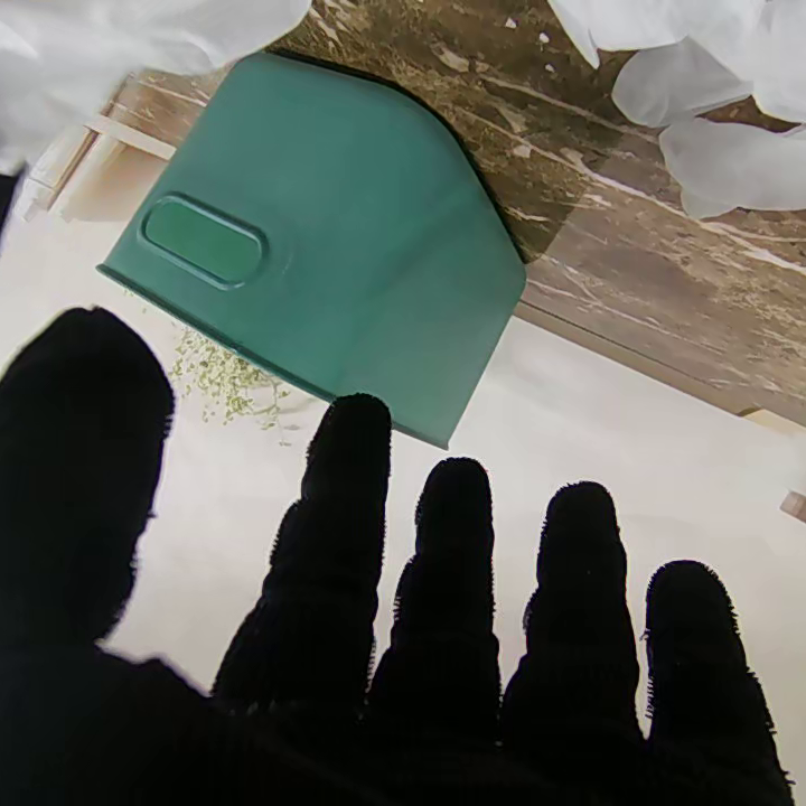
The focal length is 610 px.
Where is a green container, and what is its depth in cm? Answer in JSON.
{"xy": [315, 242], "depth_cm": 27.6}
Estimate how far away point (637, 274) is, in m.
0.35
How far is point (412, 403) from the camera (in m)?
0.38
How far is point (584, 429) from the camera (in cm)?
60.1
